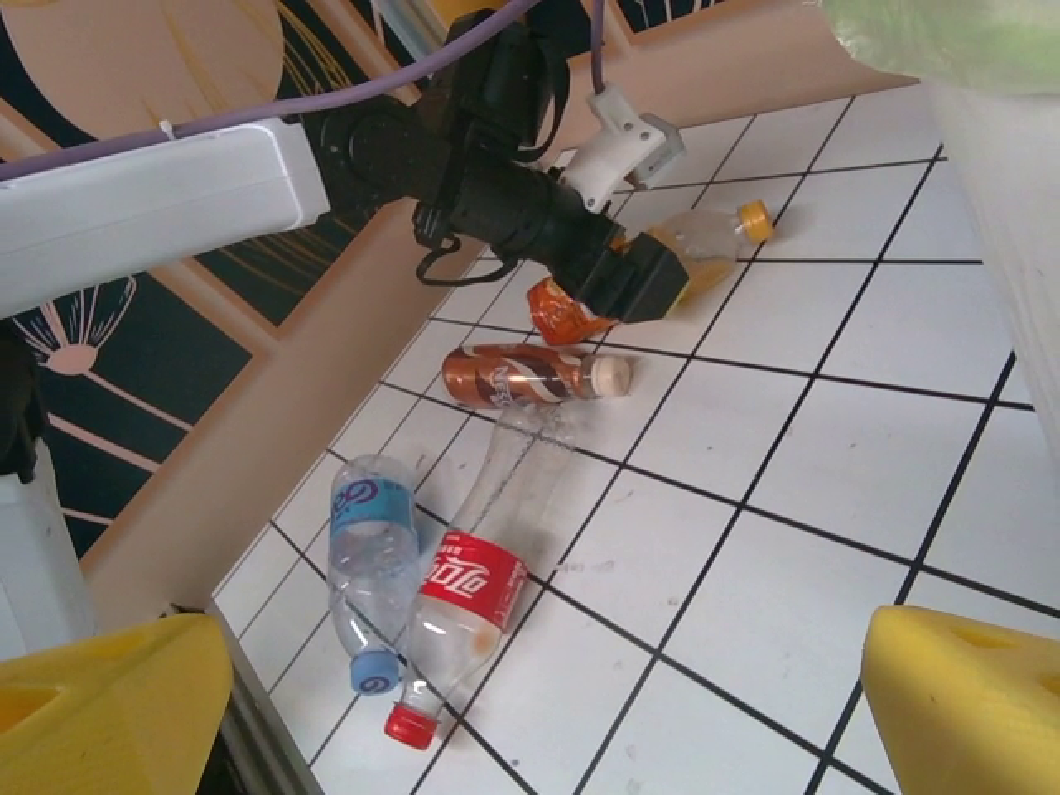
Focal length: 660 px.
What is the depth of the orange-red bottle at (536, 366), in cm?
53.3
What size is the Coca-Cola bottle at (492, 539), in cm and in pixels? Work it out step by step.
Real span: about 26.8 cm
Edge pixels: (406, 742), (549, 408)
Span in the image = sqrt((549 - 406)^2 + (742 - 408)^2) = 363 px
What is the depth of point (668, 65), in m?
0.668
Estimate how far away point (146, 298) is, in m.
0.692
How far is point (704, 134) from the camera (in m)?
0.683
